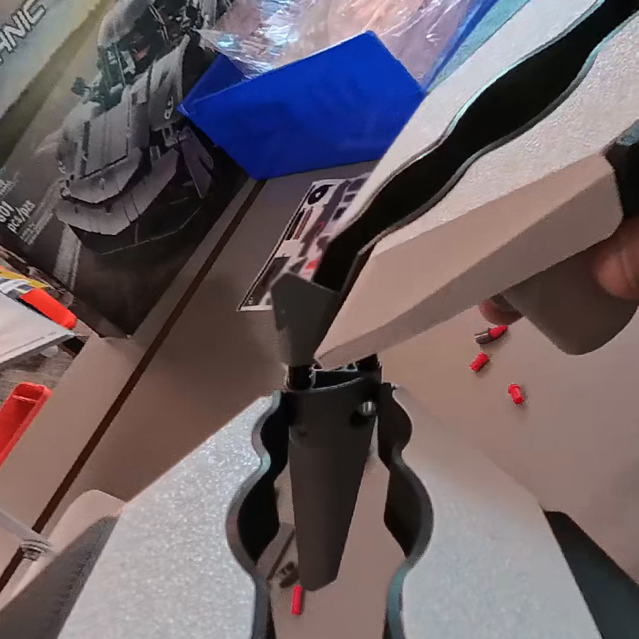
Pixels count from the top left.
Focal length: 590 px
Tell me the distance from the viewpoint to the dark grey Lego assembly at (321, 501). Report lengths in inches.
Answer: The distance from the camera to the dark grey Lego assembly at (321, 501) is 6.2 in.
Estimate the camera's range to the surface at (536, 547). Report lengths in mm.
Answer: From where the picture was taken, the surface at (536, 547) is about 81 mm away.
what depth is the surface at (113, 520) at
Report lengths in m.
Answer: The z-distance from the camera to the surface at (113, 520) is 0.088 m.
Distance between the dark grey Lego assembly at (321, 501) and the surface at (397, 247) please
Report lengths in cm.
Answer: From the dark grey Lego assembly at (321, 501) to the surface at (397, 247) it is 7.5 cm.
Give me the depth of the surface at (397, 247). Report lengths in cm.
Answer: The surface at (397, 247) is at a depth of 12.1 cm.
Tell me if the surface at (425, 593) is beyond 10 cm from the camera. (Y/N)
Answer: N.
